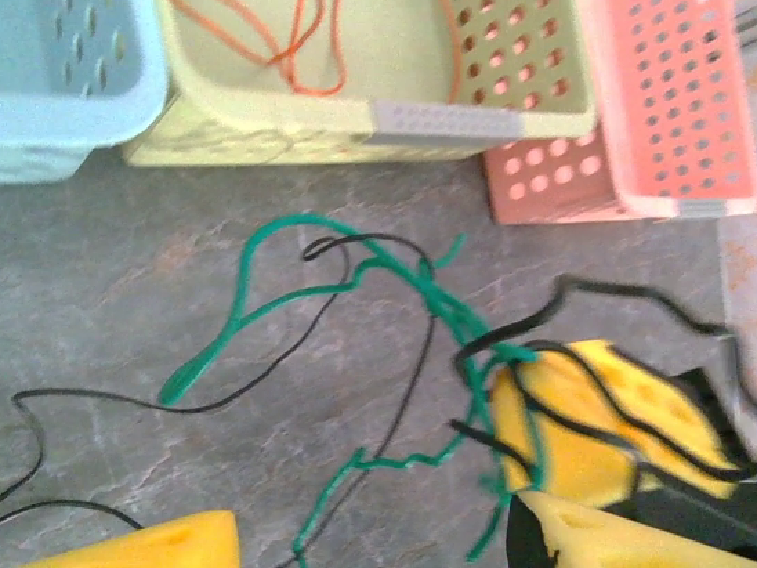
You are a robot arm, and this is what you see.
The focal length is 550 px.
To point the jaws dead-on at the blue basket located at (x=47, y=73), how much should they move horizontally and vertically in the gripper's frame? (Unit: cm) It's 11.2 cm to the left and 6.8 cm up in the gripper's frame.
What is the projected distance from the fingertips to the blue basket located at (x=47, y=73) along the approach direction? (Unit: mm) 131 mm from the fingertips.
